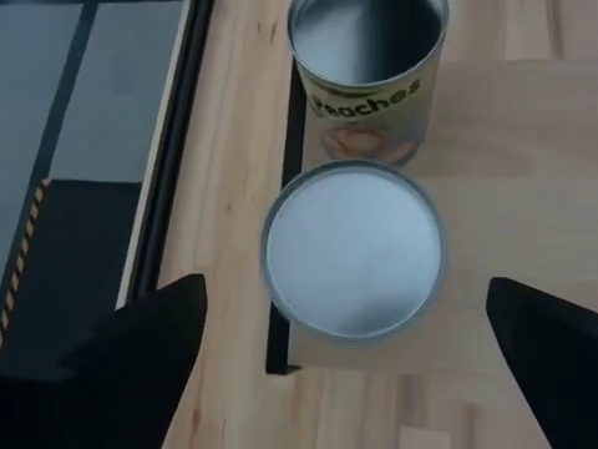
How far is it from the spot at pixel [431, 40] over to the spot at pixel [269, 185] (meters)? -> That's roughly 0.278 metres.
How far is it from the spot at pixel [268, 238] over to the spot at pixel [70, 268] (meters)? -> That's roughly 1.319 metres.
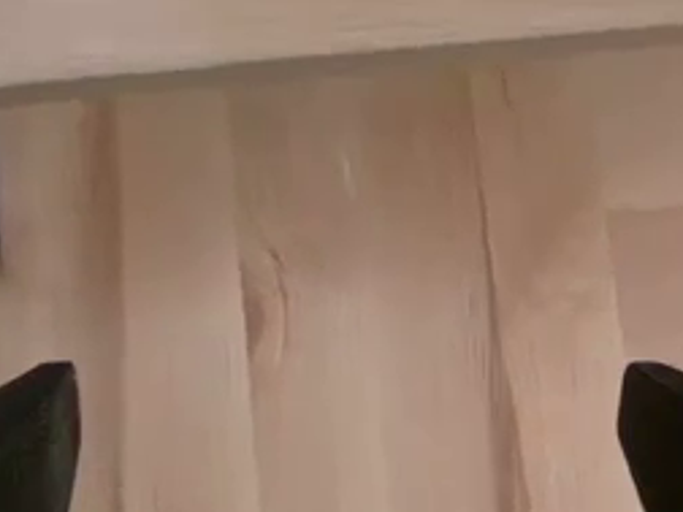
How far is it from the spot at pixel [299, 339] over to the spot at pixel [136, 415] (meters)? -> That's roughly 0.062 metres.
How far is it from the spot at pixel [275, 499] over to the spot at pixel [69, 288] (meters)? -> That's roughly 0.102 metres.
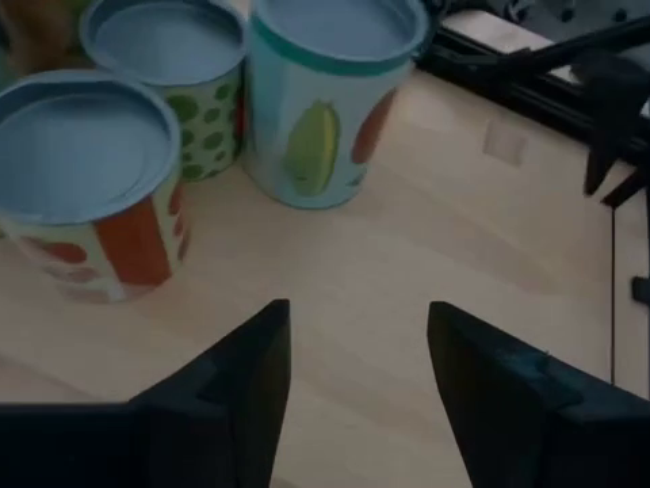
How far is it from the spot at pixel [194, 166] over to the spot at pixel [549, 64] (meters)? -> That's roughly 0.455 metres.
How far is it from the spot at pixel [287, 288] over to the spot at pixel [167, 189] (meters)? -> That's roughly 0.074 metres.
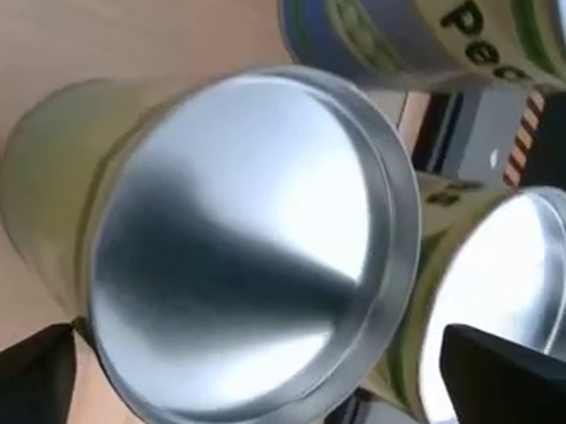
How far is it from the spot at pixel [249, 374] over to the spot at pixel [16, 333] (meters)? -> That's roughly 0.100 metres.
How far is it from the spot at pixel [409, 63] over to the spot at pixel [9, 379] (meters)? -> That's roughly 0.140 metres.
